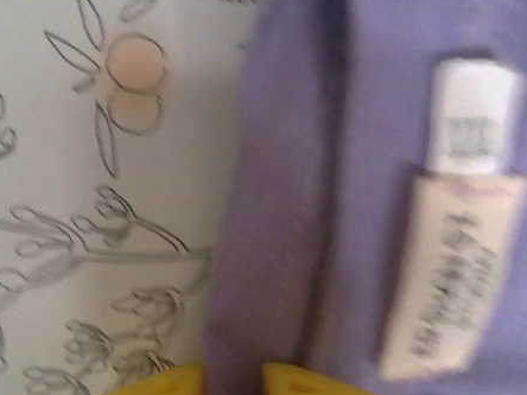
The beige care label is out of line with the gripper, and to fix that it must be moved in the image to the left.
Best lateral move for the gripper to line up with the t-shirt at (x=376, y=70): right.
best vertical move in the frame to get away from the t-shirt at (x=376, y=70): down
